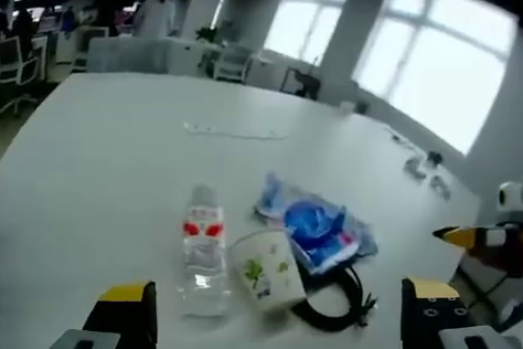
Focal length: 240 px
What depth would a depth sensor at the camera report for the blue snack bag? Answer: 323 millimeters
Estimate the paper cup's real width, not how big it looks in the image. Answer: 64 millimeters
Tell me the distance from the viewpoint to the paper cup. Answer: 223 millimeters
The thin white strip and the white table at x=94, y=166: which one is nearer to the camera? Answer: the white table
